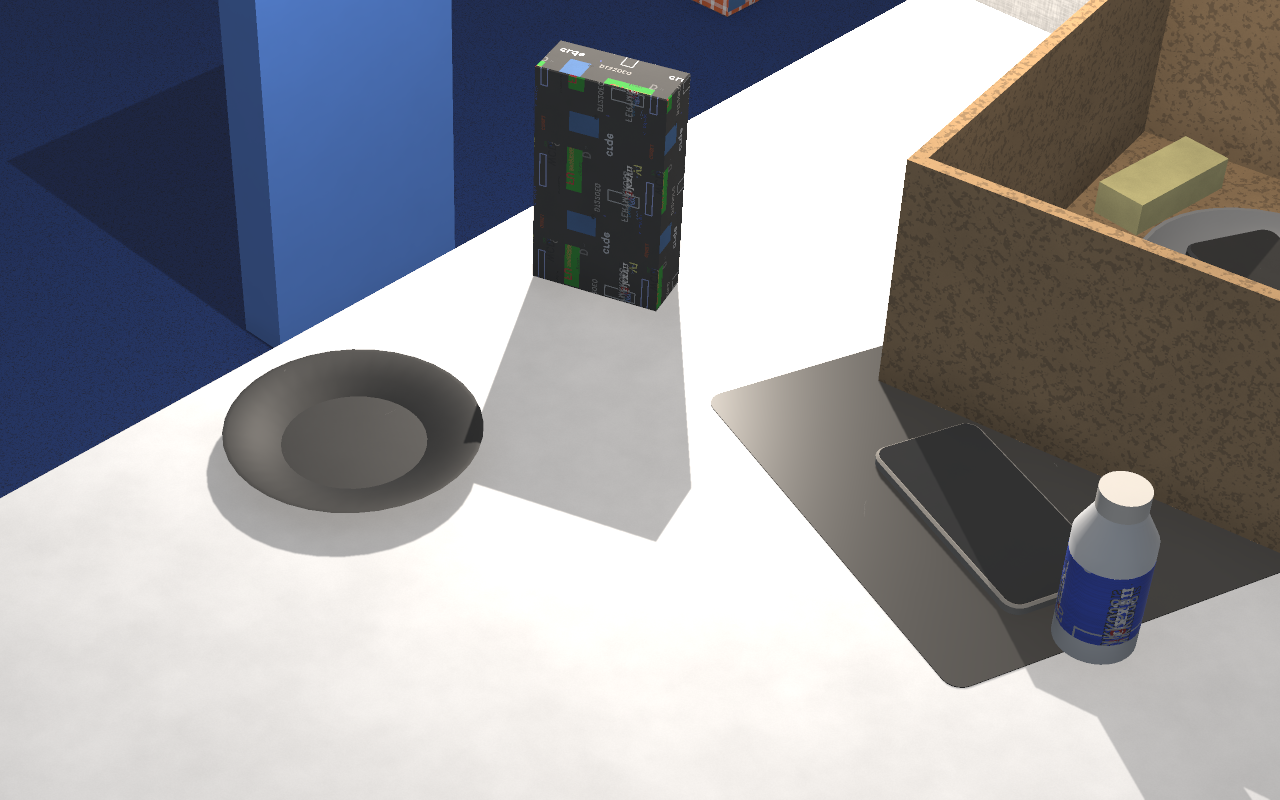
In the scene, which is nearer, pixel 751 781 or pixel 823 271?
pixel 751 781

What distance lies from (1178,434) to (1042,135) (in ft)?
0.891

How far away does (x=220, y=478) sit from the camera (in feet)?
4.583

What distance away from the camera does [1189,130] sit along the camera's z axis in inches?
67.95

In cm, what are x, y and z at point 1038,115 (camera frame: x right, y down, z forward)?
(26.6, -19.0, 153.3)

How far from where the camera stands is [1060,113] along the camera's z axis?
1.569m

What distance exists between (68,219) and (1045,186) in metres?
1.694

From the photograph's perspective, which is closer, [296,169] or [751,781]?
[751,781]

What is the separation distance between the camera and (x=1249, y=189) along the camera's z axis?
5.546 ft

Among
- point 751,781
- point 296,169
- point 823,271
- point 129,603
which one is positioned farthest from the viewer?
point 296,169

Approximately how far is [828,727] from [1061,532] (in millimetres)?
216

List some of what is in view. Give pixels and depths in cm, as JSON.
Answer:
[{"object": "plate", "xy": [352, 431], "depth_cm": 143.1}, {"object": "bottle", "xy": [1107, 572], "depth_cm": 125.6}]

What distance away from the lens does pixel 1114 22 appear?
62.65 inches

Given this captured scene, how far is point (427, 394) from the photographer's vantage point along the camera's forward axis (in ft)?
4.764

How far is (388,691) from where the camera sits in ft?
4.141

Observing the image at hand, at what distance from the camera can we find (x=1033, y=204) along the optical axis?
1.358 metres

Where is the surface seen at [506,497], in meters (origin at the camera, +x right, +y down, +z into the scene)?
(-0.081, 0.059, 1.393)

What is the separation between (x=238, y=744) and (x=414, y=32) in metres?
1.563
